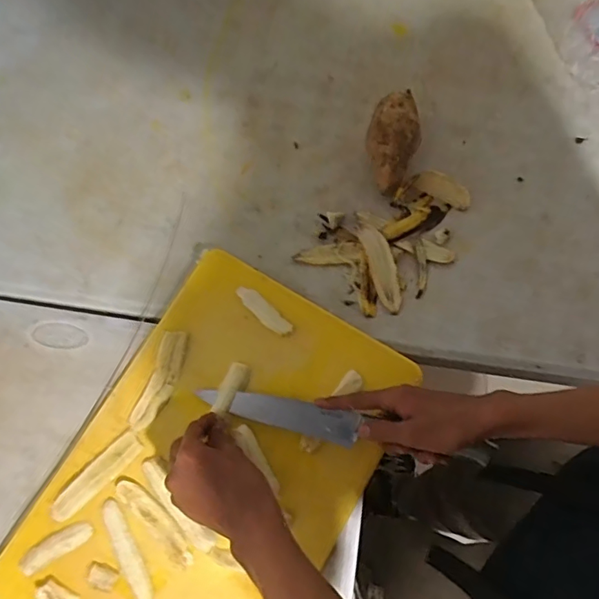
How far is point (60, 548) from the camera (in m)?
0.53
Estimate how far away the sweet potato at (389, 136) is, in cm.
65.3
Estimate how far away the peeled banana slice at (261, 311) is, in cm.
58.7
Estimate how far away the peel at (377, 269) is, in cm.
63.1
